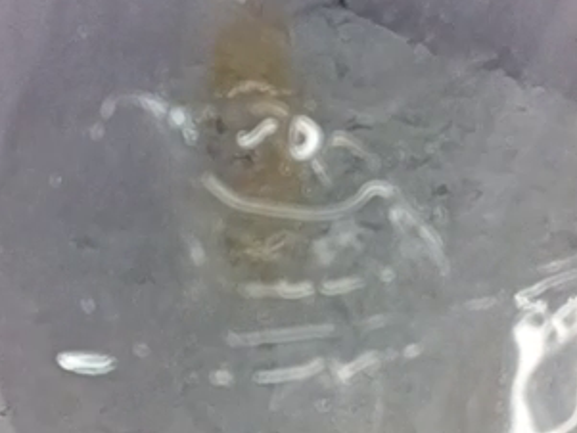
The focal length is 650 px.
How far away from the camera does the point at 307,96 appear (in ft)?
0.84

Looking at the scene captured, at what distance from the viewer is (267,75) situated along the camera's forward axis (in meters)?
0.26

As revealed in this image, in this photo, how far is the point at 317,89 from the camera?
25.9 cm

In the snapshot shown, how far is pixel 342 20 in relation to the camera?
0.896 feet

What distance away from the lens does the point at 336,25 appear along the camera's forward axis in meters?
0.27

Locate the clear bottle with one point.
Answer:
(334, 196)
